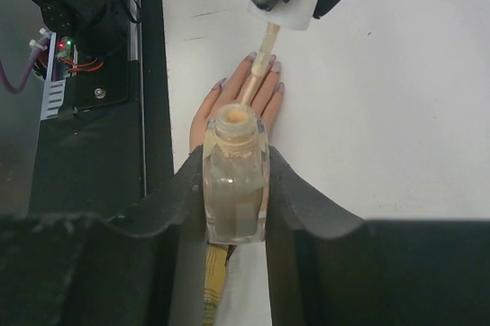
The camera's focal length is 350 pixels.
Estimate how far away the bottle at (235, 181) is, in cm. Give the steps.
Physical size ≈ 4.5 cm
Opposite edges: (235, 104), (235, 243)
Apparent size = 243 - 104 = 139 px
Depth = focal length × physical size / apparent size = 350 × 4.5 / 139 = 11.3 cm
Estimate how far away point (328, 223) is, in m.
0.073
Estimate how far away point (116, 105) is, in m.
0.436
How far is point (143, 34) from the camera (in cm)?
49.5
